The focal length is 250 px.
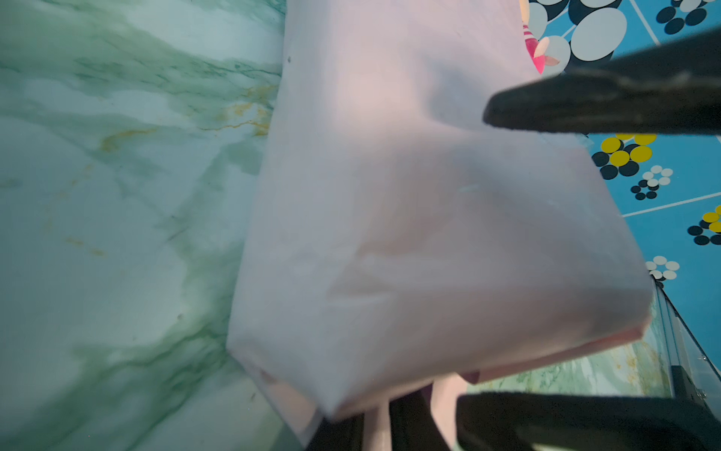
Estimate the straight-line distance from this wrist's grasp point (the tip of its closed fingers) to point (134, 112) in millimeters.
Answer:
126

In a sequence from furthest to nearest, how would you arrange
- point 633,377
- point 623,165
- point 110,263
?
point 623,165 > point 633,377 > point 110,263

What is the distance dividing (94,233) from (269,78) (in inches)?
4.08

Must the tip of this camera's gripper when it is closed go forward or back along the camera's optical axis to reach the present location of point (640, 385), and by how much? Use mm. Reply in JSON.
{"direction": "forward", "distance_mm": 168}

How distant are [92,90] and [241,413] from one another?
0.391 ft

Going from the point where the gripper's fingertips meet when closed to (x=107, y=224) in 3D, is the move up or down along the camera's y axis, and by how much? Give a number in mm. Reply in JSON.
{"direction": "up", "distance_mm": 46}

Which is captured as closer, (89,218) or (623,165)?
(89,218)

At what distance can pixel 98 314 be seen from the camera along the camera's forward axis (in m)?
0.072

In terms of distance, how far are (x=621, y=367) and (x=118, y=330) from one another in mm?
388

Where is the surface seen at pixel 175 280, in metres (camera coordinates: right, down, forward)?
(-0.067, 0.022, 0.085)

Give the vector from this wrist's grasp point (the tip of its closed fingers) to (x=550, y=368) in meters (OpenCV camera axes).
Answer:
(0.128, 0.059, 0.091)

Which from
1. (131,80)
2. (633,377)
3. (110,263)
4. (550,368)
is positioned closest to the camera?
(110,263)

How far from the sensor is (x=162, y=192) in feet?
0.303

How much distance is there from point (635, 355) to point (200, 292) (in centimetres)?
42.9

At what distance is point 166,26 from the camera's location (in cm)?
11.9

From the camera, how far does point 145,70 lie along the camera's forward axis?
10.6 cm

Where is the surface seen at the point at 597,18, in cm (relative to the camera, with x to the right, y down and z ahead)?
(40.2, -32.5, 45.8)

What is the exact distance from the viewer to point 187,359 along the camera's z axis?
3.10 inches

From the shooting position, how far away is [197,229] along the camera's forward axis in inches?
3.70

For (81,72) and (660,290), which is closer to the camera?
(81,72)

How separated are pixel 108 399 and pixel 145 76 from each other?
10.8 centimetres

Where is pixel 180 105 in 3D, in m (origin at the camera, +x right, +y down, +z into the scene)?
(-0.084, -0.042, 0.108)

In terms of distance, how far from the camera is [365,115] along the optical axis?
0.079 m

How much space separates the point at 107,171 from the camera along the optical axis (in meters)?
0.086

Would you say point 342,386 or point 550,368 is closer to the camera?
point 342,386

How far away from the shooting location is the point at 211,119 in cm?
11.4

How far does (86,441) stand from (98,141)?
3.27 inches
